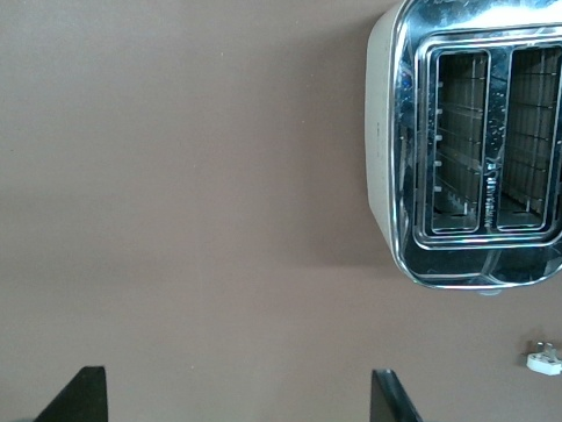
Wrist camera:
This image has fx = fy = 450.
1. What's the range from the camera to the point at (460,406)? A rough figure will do.
~63 centimeters
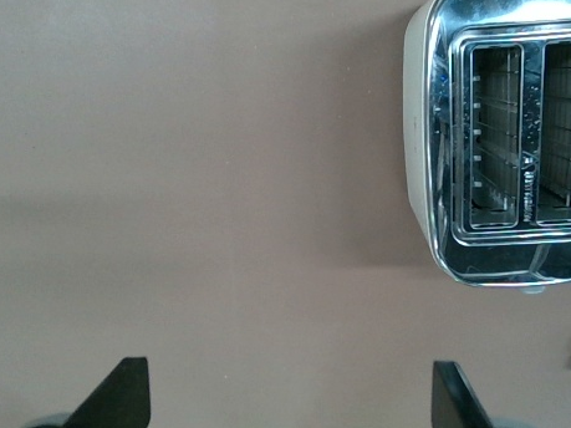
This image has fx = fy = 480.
2. What's the range from the camera to the point at (418,383)? A rough figure will do.
~63 centimeters
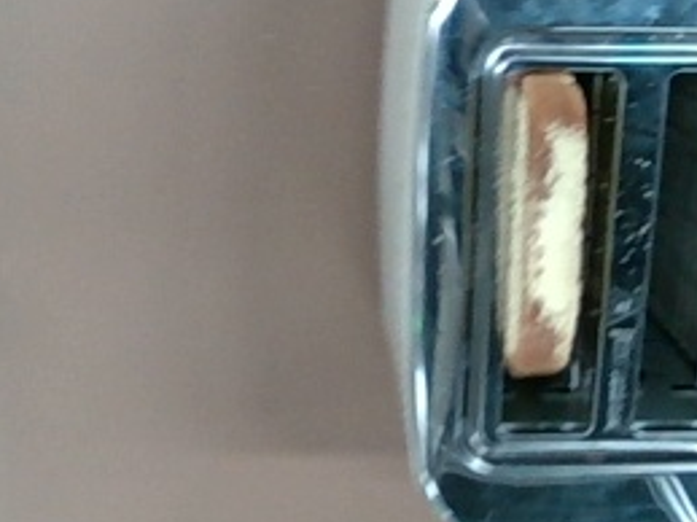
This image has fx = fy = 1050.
3. What's the range from the camera to the point at (157,340)? A rough figure will do.
~57 centimeters
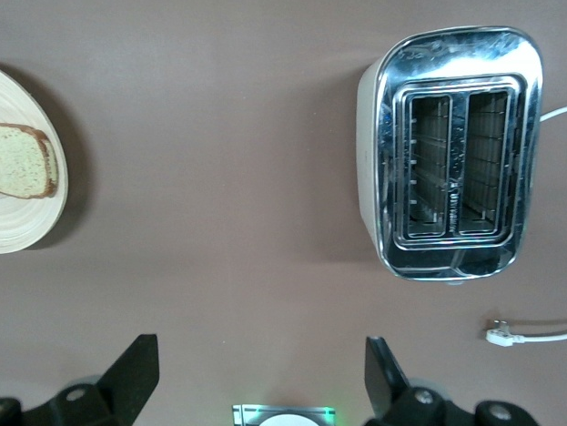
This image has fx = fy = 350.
4. What's the range from the camera to the point at (85,271)? A rough figure will do.
~62 centimeters
